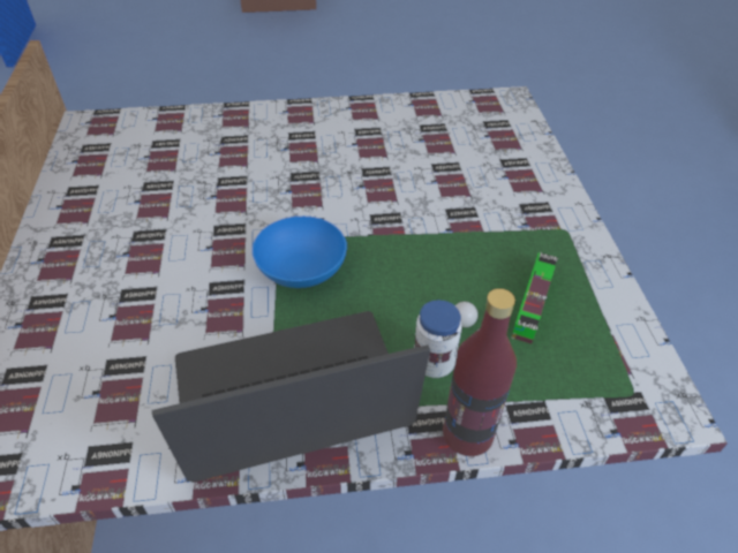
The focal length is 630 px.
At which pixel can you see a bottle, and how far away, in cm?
[481, 380], 76.5 cm

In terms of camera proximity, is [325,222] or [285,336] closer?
[285,336]

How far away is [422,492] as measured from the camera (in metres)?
1.570

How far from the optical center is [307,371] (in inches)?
38.72

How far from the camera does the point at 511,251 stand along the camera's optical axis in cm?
119.3

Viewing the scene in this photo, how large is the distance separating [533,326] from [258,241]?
19.93 inches

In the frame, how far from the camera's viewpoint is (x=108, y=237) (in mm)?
1211

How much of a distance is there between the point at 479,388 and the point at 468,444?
0.137 metres

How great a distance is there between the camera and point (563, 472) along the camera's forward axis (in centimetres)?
160.9

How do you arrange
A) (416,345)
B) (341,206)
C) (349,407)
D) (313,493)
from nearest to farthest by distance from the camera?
1. (349,407)
2. (313,493)
3. (416,345)
4. (341,206)

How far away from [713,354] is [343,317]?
1.358 metres

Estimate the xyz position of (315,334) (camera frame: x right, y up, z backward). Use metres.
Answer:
(-0.089, -0.096, -1.036)

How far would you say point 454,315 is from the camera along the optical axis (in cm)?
92.7

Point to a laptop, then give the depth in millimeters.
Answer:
[291, 402], 770 millimeters

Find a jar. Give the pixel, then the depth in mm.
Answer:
(439, 335), 914 mm

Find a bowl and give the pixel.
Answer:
[299, 251]

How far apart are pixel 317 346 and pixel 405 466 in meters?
0.244

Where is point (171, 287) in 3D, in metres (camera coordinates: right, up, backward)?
(-0.355, -0.020, -1.123)

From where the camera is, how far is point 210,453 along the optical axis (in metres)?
0.813

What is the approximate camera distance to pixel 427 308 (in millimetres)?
936

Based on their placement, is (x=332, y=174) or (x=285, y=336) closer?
(x=285, y=336)
